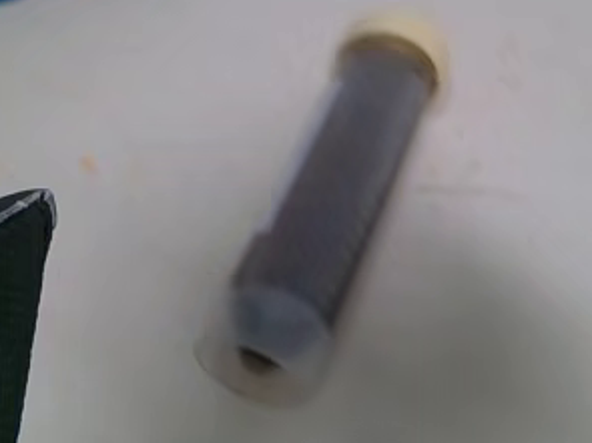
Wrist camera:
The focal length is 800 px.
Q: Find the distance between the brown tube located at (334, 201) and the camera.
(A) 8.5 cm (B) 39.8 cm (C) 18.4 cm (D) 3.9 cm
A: C
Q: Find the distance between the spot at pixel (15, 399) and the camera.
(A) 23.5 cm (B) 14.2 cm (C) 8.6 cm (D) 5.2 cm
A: C
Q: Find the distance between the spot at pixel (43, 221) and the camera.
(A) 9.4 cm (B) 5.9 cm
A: A
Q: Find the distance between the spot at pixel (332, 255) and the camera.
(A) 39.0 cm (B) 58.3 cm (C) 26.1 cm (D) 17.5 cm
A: D
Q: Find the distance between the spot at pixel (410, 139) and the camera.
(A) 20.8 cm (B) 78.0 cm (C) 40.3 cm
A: A
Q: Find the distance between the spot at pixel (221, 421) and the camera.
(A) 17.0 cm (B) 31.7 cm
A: A
